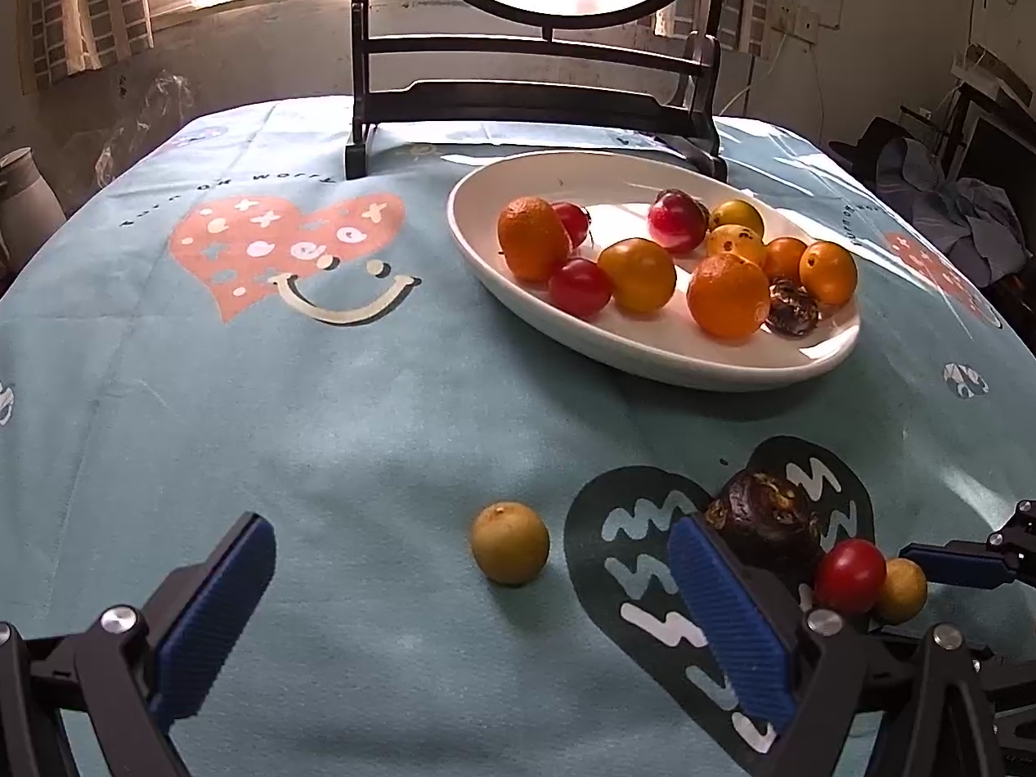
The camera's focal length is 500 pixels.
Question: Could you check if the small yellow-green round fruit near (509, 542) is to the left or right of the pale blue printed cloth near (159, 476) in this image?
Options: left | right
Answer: right

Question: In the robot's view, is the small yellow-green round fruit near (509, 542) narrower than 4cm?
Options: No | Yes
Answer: Yes

